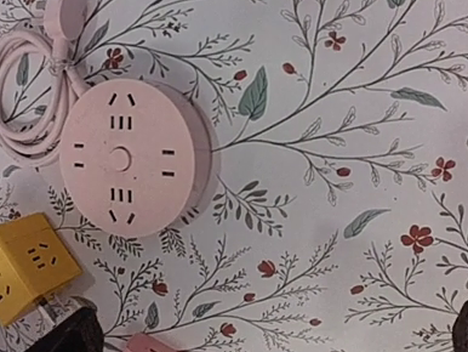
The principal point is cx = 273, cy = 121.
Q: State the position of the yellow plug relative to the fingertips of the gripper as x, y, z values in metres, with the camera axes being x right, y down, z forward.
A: (-0.173, 0.044, 0.140)
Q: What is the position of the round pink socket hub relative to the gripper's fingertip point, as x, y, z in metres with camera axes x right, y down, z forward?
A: (-0.085, -0.030, 0.148)
